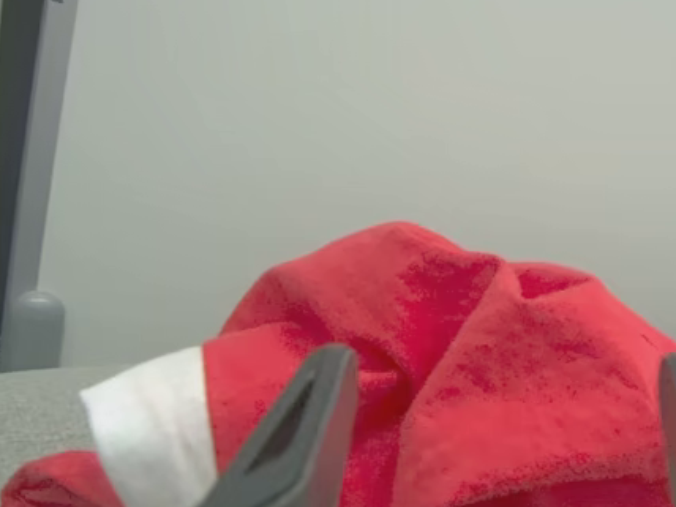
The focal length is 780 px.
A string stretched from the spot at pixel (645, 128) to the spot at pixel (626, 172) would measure 5.6 cm.
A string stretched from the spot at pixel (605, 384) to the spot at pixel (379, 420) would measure 5.3 cm.
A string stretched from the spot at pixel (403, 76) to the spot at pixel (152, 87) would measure 21.2 cm.
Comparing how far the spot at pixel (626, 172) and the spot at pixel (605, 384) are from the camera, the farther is the spot at pixel (626, 172).
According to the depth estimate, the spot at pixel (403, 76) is 71.8 cm from the camera.
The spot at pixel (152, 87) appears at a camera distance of 64.3 cm.
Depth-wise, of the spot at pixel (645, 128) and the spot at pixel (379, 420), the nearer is the spot at pixel (379, 420).
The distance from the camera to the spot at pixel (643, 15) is 79.0 cm.
